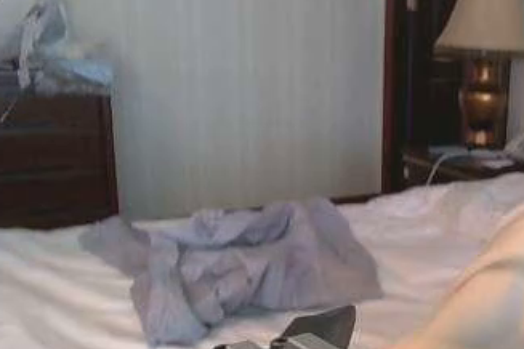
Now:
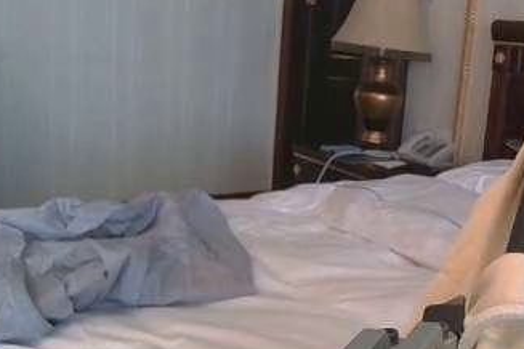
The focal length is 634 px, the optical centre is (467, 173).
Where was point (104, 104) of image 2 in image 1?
[228, 118]
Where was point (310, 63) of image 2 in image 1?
[413, 67]
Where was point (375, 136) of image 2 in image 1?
[481, 136]
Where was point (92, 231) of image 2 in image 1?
[234, 240]
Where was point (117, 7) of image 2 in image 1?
[236, 26]
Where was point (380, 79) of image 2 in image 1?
[483, 79]
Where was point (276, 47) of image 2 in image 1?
[380, 53]
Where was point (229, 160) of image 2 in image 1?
[342, 165]
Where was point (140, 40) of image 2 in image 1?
[257, 56]
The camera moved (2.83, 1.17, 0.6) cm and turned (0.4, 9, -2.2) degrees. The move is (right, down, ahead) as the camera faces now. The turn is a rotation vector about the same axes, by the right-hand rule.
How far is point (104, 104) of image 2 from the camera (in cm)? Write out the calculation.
In image 1: (228, 118)
Lens distortion: small
Corrected for the turn = (228, 118) rotated by (-0.4, -9, 2.2) degrees = (109, 107)
Shift in x = 109 - 104 = 5 px, too small to triangulate
Estimated depth ≈ 313.7 cm
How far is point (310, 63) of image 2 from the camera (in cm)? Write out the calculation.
In image 1: (413, 67)
Lens distortion: small
Corrected for the turn = (413, 67) rotated by (-0.4, -9, 2.2) degrees = (315, 65)
Shift in x = 315 - 310 = 5 px, too small to triangulate
Estimated depth ≈ 368.3 cm
